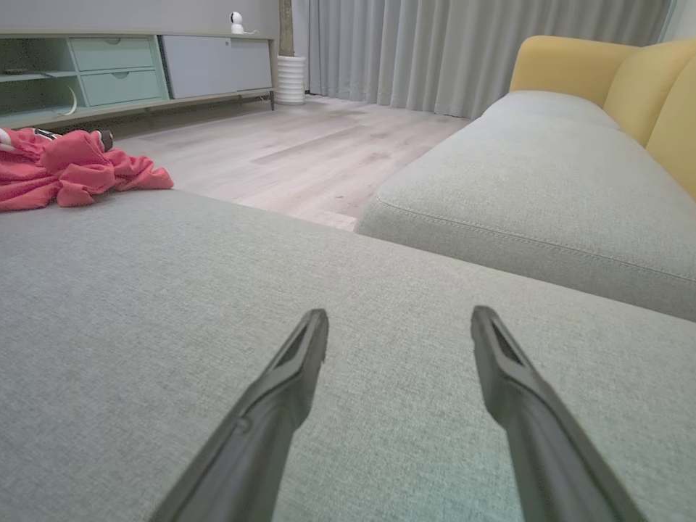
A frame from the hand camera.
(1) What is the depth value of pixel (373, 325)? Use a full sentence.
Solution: Pixel (373, 325) is at a depth of 21.5 cm.
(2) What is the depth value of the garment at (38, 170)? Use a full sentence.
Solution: The garment at (38, 170) is at a depth of 41.2 cm.
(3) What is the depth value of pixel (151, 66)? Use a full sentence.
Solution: Pixel (151, 66) is at a depth of 211.3 cm.
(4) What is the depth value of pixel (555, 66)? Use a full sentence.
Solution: Pixel (555, 66) is at a depth of 221.5 cm.
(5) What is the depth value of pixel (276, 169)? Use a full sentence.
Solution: Pixel (276, 169) is at a depth of 174.0 cm.
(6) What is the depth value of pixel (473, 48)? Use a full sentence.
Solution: Pixel (473, 48) is at a depth of 315.0 cm.
